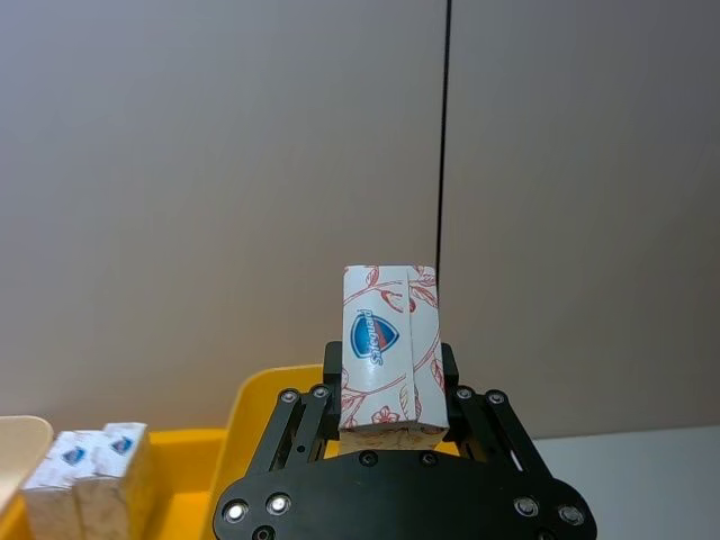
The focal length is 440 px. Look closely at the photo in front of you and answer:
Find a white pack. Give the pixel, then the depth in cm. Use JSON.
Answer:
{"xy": [390, 338], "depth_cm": 14.9}

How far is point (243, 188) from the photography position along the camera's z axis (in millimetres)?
368

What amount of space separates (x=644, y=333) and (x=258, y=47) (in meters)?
0.454

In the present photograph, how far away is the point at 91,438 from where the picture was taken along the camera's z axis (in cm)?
37.5

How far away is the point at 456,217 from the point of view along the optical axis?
39.0cm

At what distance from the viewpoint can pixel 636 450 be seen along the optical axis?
484 mm

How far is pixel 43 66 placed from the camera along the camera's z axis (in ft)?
1.060

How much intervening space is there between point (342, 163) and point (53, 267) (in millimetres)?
268

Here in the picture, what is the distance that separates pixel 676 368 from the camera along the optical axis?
0.476 meters

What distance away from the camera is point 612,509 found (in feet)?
1.377

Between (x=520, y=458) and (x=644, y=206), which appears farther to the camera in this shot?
(x=644, y=206)

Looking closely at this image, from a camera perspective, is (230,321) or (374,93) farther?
(230,321)

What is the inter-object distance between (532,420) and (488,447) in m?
0.406

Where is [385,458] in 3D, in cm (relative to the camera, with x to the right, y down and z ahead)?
(0.6, 5.1, 11.9)

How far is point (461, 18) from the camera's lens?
0.326 metres

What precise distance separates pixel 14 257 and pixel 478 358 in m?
0.438

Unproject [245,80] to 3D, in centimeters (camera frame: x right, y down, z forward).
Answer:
(-8.8, -14.4, 33.5)
